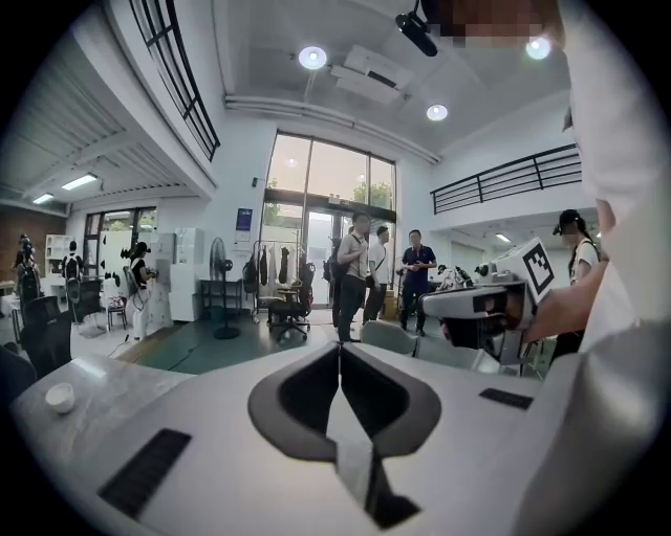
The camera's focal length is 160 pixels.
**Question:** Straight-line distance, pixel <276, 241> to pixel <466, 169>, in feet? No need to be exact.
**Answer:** 18 feet.

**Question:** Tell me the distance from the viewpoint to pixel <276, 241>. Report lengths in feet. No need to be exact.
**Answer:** 10 feet.

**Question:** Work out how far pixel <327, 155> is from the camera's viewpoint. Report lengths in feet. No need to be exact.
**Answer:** 12 feet.

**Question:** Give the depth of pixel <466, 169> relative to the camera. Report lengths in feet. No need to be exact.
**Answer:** 11 feet.

